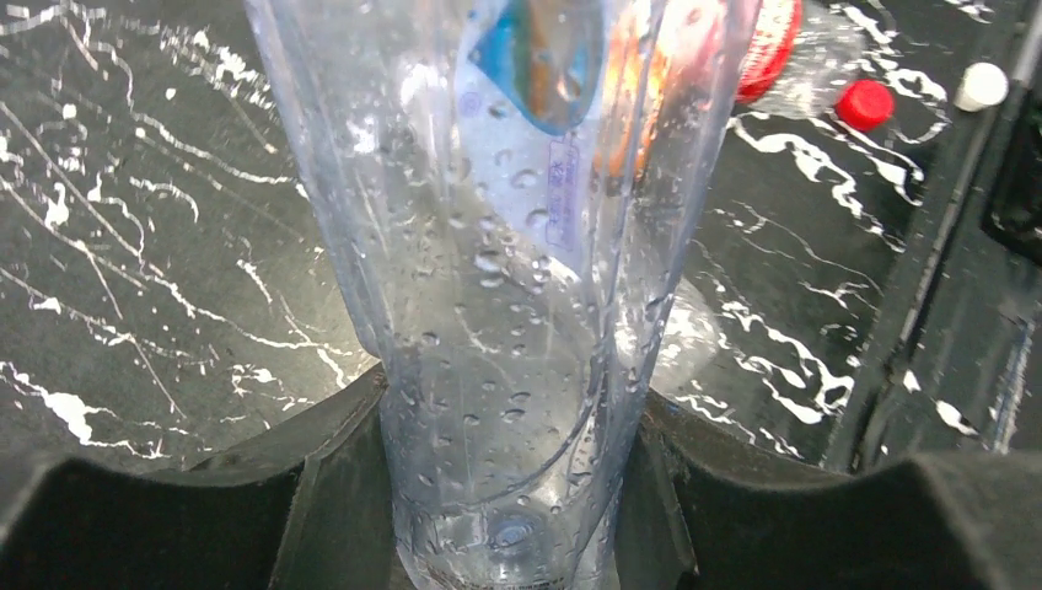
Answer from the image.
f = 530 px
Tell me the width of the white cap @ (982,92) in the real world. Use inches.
About 1.3 inches, judging by the image.

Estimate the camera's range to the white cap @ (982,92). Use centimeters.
Maybe 37.9 centimeters.

